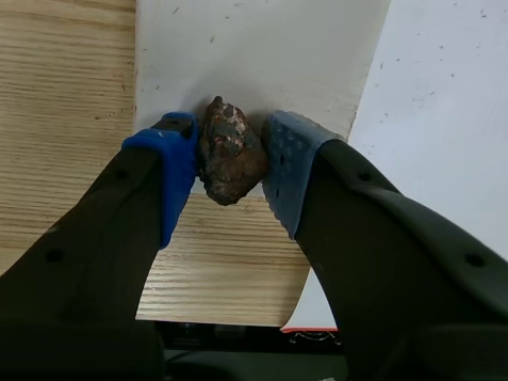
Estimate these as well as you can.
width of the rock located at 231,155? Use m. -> 0.021 meters
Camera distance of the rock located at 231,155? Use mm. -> 124 millimeters from the camera.
